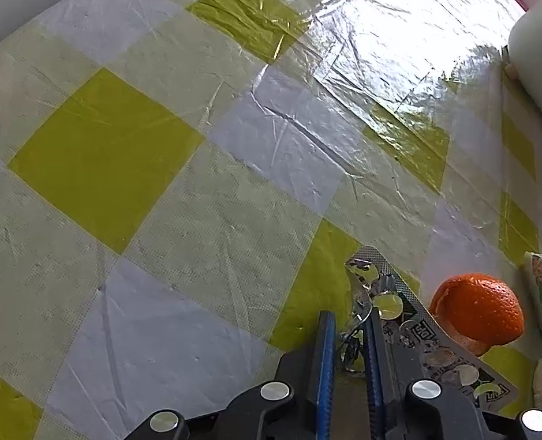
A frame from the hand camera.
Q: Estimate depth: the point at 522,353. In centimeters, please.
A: 16.7 cm
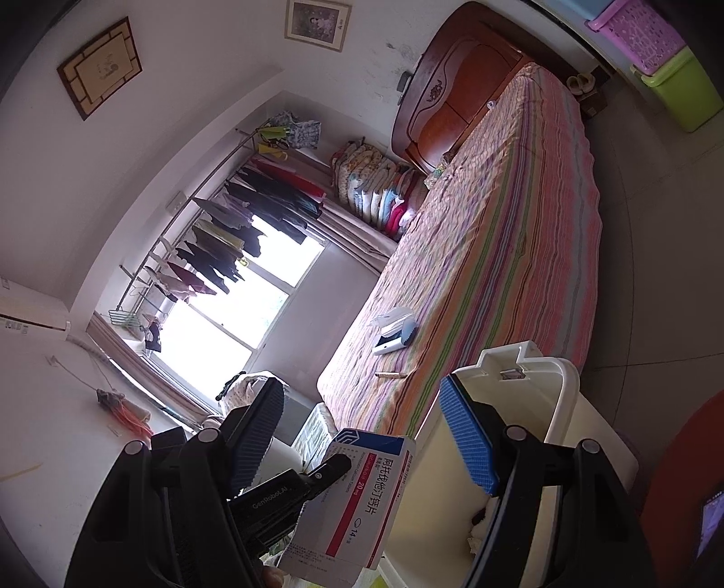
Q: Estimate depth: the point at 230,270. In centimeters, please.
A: 239.6 cm
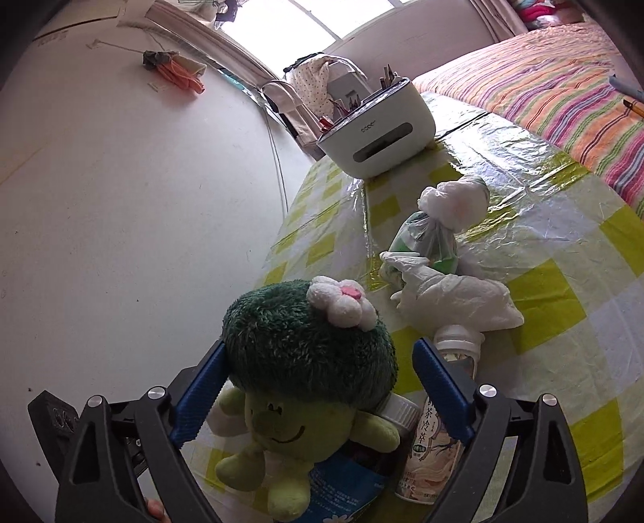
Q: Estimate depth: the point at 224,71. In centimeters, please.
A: 109.2 cm
